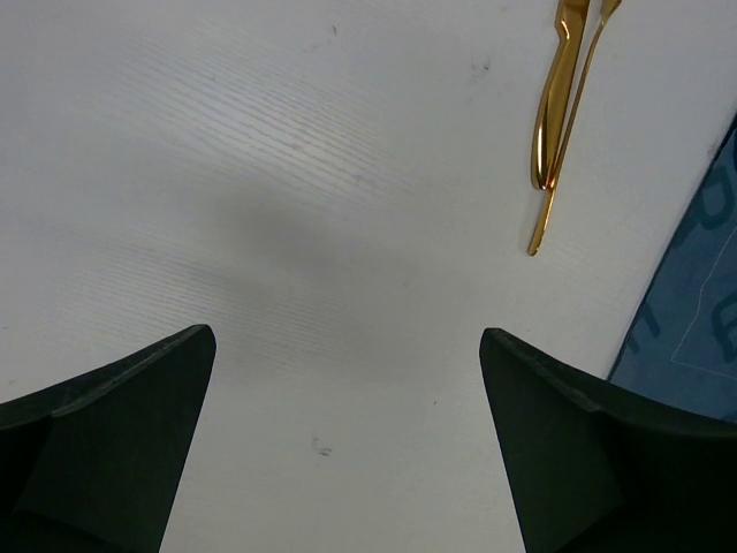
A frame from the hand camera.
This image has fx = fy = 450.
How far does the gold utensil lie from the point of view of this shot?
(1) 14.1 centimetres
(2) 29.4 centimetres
2

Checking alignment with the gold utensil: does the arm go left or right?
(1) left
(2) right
2

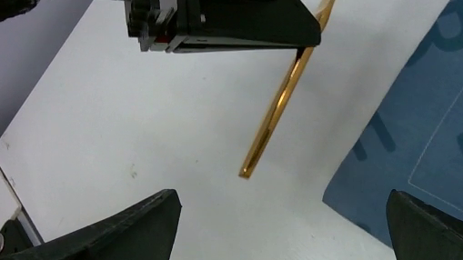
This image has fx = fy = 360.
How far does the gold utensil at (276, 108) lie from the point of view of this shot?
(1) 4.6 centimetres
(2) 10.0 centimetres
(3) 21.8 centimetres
3

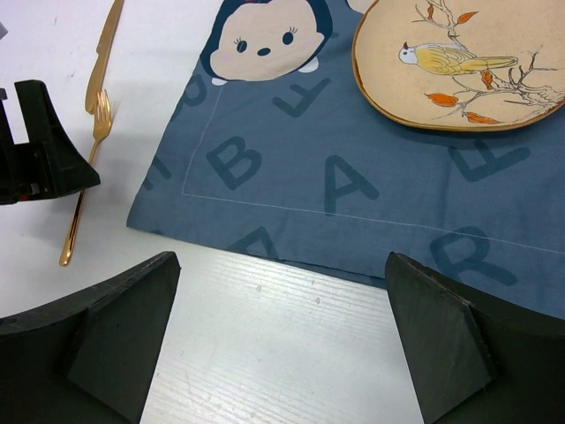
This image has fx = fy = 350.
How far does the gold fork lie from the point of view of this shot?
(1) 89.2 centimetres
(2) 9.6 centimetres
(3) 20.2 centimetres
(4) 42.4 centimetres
4

